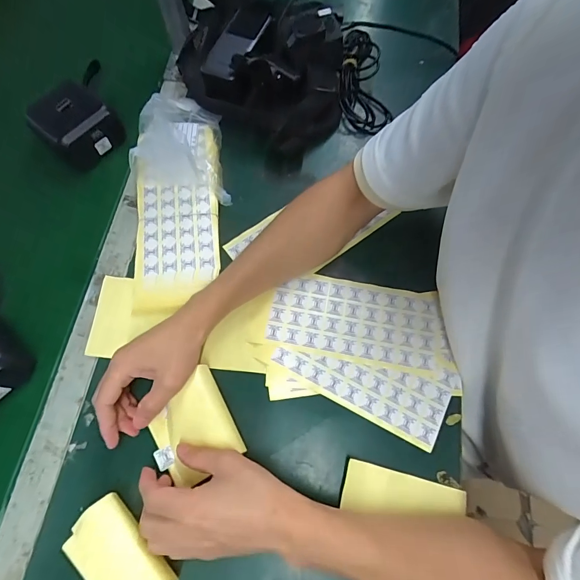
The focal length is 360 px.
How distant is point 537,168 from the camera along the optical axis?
23.9 centimetres

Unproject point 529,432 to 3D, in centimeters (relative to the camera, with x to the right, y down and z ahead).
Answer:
(21.0, 12.5, 31.6)

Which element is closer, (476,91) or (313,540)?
(476,91)

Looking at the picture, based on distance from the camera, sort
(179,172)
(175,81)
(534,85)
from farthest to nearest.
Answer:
(175,81) > (179,172) > (534,85)

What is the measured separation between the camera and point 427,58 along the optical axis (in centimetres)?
53.4

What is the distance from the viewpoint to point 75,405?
0.377 metres

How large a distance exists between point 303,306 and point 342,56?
366mm

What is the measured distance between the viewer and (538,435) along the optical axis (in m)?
0.302

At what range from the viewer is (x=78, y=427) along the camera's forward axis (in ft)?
1.215

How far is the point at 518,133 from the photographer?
239mm

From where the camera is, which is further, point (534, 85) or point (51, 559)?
point (51, 559)

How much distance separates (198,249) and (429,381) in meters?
0.296

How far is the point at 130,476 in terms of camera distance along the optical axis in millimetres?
368

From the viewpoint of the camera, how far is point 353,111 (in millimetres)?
491

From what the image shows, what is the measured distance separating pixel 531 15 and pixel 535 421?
0.962ft

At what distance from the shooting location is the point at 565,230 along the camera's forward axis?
239 mm

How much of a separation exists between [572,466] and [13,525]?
0.492m

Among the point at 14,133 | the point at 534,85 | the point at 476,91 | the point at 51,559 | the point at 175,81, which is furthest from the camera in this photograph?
the point at 14,133

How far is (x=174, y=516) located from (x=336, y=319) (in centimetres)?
23.8

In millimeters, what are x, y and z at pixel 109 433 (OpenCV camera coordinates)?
(-167, 133, 333)

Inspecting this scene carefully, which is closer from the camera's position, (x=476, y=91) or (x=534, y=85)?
(x=534, y=85)

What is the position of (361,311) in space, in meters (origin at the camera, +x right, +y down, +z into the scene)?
(0.082, 0.025, 0.409)

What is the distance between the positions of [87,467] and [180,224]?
27.5cm
